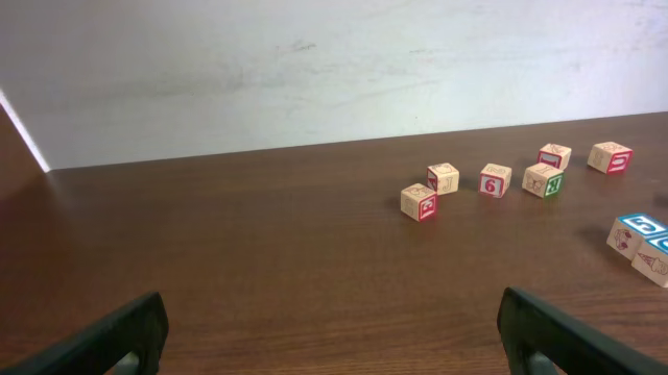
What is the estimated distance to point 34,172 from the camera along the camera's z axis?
2.047 ft

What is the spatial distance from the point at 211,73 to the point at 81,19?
0.662ft

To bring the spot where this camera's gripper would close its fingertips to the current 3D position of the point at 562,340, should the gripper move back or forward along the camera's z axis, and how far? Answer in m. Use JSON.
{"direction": "back", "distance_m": 0.026}

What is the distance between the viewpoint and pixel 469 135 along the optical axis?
60.1cm

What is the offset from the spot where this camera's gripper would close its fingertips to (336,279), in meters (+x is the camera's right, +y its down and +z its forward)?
(0.002, 0.056, 0.239)

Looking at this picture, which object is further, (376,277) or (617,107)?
(617,107)

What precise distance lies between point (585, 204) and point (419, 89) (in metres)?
0.306

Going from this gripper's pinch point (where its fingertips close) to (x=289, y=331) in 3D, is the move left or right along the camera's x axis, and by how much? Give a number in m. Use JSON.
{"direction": "left", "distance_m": 0.038}

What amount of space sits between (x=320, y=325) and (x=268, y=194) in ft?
0.801

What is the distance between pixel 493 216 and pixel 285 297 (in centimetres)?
25.5

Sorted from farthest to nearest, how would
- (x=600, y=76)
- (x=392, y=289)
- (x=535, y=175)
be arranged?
(x=600, y=76) → (x=535, y=175) → (x=392, y=289)

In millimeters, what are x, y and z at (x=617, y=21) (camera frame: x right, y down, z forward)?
(448, -266, 533)

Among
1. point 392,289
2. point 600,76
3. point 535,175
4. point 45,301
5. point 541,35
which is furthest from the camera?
point 600,76

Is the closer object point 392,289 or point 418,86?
point 392,289

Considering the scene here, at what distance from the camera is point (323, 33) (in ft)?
1.752

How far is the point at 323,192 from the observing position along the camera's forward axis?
0.480 m

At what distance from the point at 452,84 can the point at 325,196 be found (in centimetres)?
30.7

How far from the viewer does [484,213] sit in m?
0.404

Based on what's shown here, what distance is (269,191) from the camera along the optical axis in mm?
497

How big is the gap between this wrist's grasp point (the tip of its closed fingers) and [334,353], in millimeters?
196

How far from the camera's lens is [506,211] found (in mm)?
402

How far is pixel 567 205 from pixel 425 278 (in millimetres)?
216

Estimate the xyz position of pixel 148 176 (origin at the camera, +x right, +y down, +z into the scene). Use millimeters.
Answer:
(-320, -20, 578)

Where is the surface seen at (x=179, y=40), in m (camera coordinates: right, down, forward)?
(-0.249, -0.236, 0.535)

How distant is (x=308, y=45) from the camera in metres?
0.543

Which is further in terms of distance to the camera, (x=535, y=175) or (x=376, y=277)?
(x=535, y=175)

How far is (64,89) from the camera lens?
569mm
